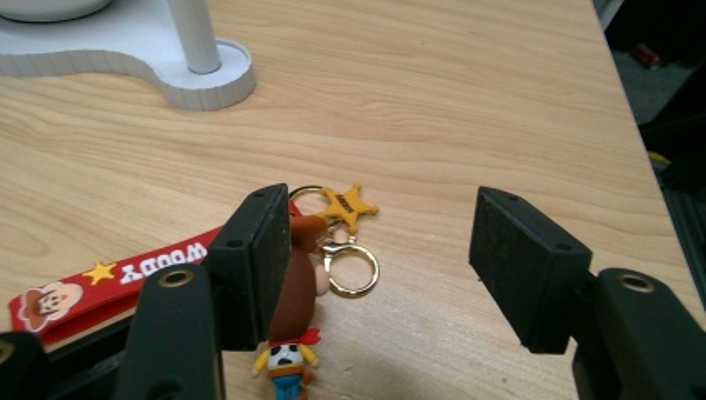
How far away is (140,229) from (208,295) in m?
0.12

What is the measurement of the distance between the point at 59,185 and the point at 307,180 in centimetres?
11.9

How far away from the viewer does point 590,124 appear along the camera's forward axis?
240 millimetres

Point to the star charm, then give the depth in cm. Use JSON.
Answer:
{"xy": [347, 205], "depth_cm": 17.4}

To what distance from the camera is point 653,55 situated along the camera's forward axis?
1.66m

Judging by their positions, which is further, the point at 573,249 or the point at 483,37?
the point at 483,37

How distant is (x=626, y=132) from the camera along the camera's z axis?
0.777 feet

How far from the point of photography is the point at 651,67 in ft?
5.55

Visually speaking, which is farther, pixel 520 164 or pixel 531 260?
pixel 520 164

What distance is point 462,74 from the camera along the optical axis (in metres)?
0.27

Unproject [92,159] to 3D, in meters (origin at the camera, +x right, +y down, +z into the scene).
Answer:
(-0.134, -0.021, 0.186)

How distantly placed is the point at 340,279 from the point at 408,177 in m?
0.07

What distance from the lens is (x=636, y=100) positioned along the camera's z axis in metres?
1.51

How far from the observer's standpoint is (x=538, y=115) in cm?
24.1

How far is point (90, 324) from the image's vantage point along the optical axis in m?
0.13

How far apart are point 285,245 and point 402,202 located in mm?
97

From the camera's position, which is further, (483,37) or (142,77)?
(483,37)

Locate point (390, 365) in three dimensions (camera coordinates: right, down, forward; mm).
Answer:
(14, 61, 133)
